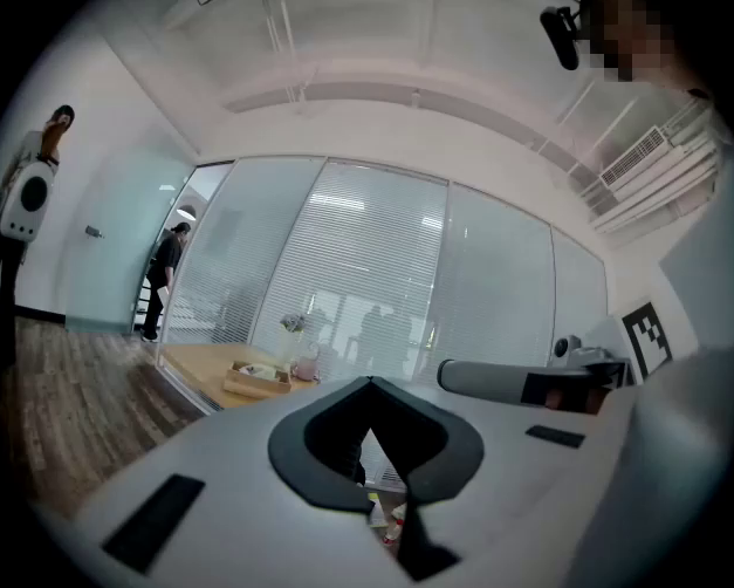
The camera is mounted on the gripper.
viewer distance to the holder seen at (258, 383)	497mm
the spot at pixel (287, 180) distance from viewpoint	1252mm
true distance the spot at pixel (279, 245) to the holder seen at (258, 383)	942mm
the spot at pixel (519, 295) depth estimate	1018mm
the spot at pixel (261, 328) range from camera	1056mm
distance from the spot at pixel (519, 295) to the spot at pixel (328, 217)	1471mm
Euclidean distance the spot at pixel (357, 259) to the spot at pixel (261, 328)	779mm
